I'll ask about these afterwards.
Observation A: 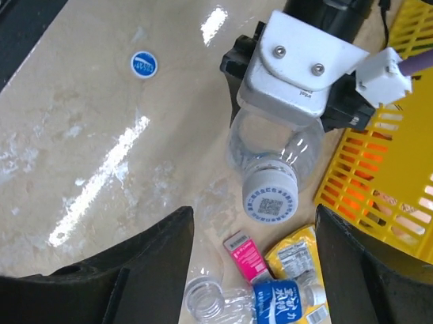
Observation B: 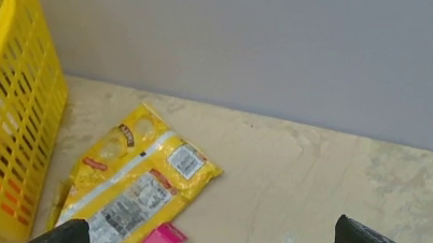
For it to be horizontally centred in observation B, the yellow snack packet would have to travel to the right.
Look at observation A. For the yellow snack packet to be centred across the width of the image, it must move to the left.
